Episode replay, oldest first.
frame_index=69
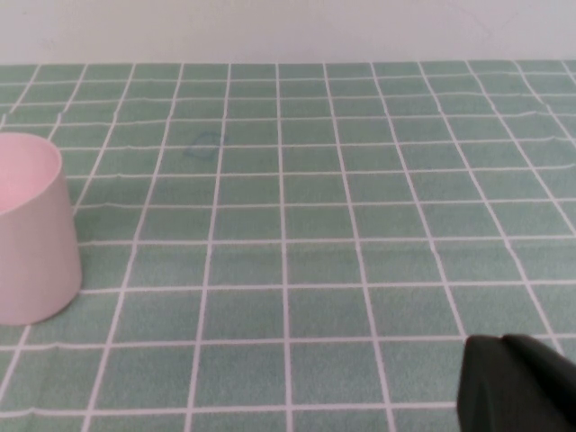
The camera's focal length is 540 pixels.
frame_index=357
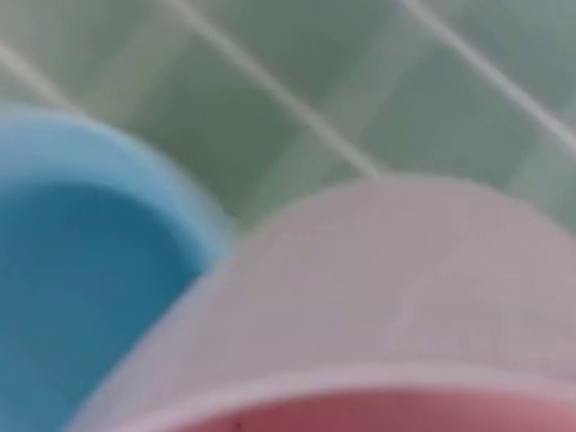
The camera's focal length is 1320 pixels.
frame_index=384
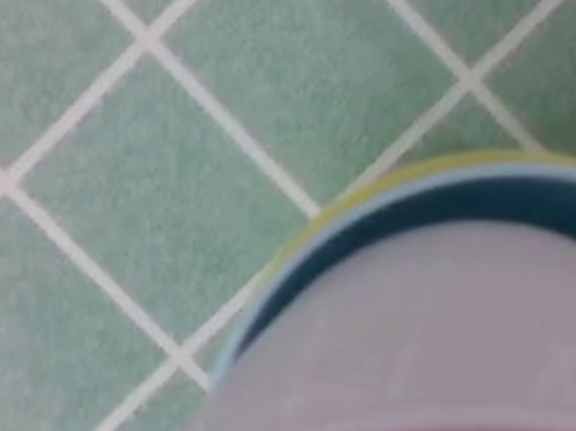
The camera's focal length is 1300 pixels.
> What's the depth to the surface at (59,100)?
276 millimetres
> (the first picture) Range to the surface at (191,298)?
337 millimetres
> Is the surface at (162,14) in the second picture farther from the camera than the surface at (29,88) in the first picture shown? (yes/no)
no
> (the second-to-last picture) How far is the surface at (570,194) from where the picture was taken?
361 millimetres
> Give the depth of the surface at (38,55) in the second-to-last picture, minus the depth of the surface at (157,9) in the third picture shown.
90 millimetres
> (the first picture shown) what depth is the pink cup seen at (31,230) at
275 millimetres
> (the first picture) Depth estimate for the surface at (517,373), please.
93 millimetres
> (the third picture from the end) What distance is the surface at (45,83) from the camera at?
568 millimetres
